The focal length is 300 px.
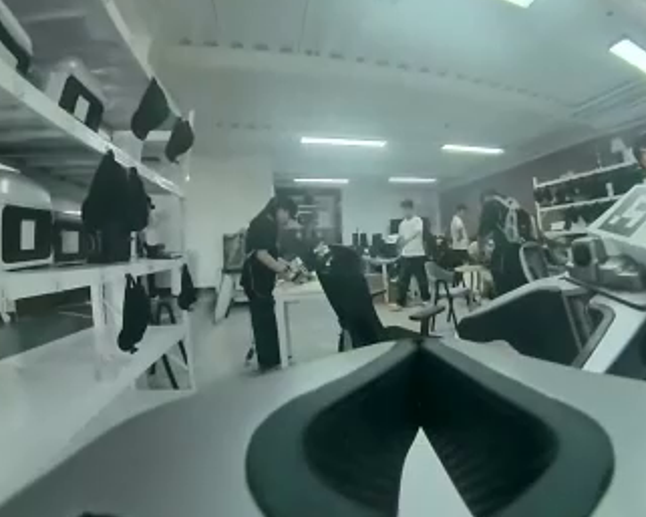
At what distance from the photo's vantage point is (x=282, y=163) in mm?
4790

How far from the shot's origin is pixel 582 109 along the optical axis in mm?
2798

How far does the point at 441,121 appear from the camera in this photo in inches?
148.22

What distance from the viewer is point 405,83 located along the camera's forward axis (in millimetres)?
2699

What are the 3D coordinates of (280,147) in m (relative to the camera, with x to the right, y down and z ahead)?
(-0.728, -1.739, 4.758)

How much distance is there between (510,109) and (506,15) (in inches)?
71.83

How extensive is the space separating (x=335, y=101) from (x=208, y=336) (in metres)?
3.11

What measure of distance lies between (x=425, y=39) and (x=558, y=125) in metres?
3.23

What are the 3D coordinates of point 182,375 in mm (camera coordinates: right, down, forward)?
(-1222, 1010, 2648)

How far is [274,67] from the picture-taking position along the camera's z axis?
253.0 cm

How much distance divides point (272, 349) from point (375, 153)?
3.37m

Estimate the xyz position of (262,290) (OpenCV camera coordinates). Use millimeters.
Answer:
(-510, 275, 2683)

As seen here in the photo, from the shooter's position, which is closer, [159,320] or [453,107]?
[159,320]

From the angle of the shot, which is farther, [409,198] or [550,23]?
[409,198]

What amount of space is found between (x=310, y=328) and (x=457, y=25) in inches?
140.28

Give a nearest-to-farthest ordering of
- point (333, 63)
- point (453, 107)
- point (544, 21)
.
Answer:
point (544, 21) < point (333, 63) < point (453, 107)

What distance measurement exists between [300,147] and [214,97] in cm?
170.4

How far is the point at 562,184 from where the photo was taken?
11.646 feet

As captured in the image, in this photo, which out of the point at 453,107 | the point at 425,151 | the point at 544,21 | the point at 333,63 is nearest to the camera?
the point at 544,21

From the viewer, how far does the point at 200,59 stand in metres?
2.43

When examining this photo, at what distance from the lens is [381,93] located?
10.141 feet

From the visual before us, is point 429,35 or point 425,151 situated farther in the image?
point 425,151

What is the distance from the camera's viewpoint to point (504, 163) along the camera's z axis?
451.5 centimetres
